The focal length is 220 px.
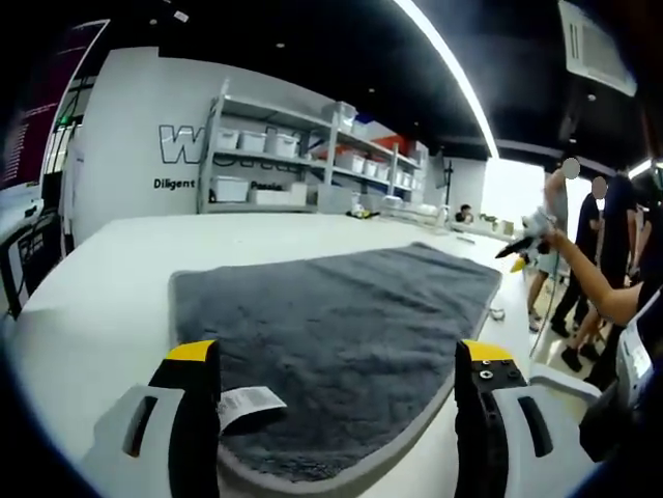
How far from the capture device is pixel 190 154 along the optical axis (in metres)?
1.982

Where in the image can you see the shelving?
[300,156]

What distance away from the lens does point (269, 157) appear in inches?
84.47

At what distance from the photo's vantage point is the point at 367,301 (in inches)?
11.30

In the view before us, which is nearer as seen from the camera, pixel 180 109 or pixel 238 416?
pixel 238 416

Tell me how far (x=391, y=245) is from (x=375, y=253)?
0.617ft

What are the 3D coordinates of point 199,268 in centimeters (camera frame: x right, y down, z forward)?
(-23.3, 3.4, 32.1)

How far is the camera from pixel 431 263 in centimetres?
52.5

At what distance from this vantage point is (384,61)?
2021 millimetres

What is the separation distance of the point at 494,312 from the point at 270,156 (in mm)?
2370

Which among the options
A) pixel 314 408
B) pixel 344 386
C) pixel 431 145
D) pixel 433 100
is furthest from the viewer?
pixel 431 145

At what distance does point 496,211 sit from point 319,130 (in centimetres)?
508.2

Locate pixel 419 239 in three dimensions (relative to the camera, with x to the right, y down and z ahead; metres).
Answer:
(0.369, -0.041, 0.942)

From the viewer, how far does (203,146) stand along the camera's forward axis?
205.0cm

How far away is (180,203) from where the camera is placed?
2.076m

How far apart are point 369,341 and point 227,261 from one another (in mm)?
299

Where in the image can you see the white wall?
(124, 125)

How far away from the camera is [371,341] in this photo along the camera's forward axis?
0.200 meters

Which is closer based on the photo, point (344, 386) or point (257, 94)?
point (344, 386)
